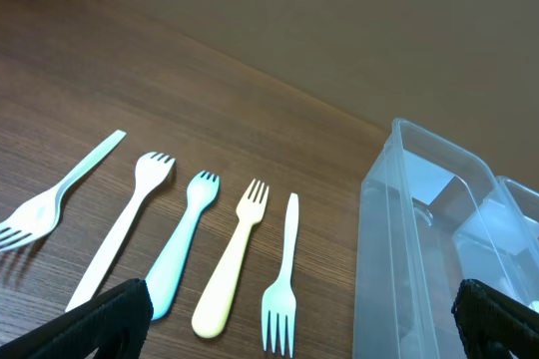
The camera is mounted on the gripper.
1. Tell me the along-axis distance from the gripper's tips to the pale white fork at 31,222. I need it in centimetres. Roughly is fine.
11 centimetres along the approach axis.
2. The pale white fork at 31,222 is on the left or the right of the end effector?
Going by the photo, left.
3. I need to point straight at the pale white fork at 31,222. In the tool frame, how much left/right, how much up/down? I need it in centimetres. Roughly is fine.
You'd move 18 centimetres left and 5 centimetres down.
